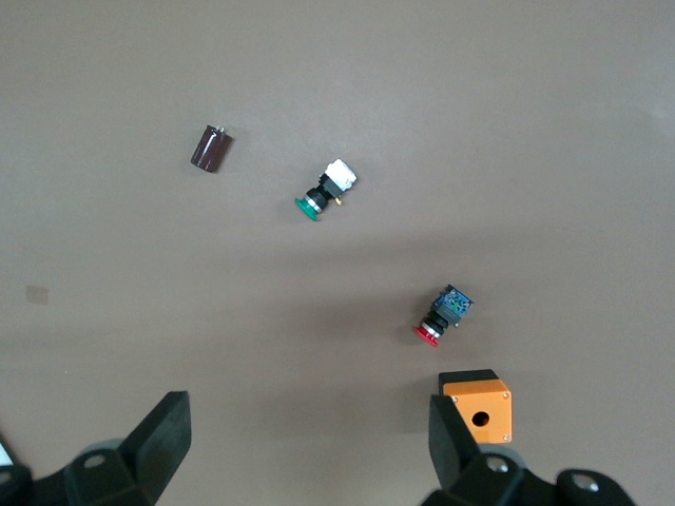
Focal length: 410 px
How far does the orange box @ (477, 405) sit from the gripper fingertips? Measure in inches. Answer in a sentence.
That's about 16.0 in.
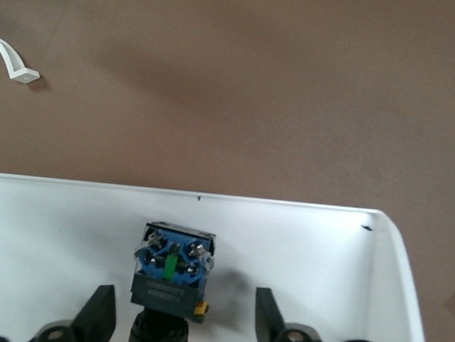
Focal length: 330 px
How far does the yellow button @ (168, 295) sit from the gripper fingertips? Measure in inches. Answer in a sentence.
That's about 0.5 in.
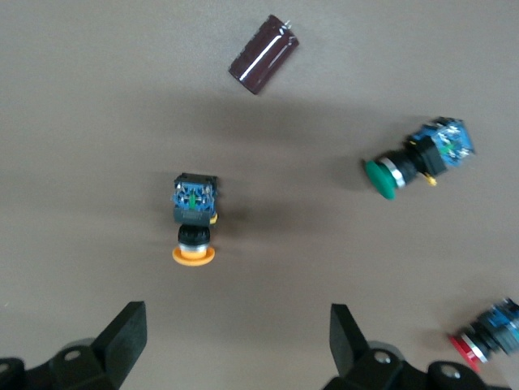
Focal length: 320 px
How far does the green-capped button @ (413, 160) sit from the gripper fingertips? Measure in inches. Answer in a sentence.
That's about 7.4 in.
